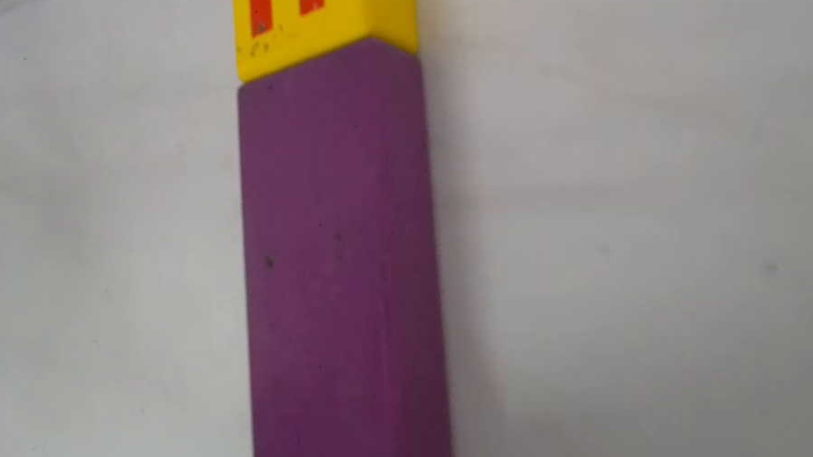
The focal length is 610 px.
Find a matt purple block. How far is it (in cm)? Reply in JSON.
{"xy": [353, 433], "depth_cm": 8.0}
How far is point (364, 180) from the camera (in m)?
0.081
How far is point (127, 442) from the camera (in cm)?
14.0
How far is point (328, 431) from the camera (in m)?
0.083
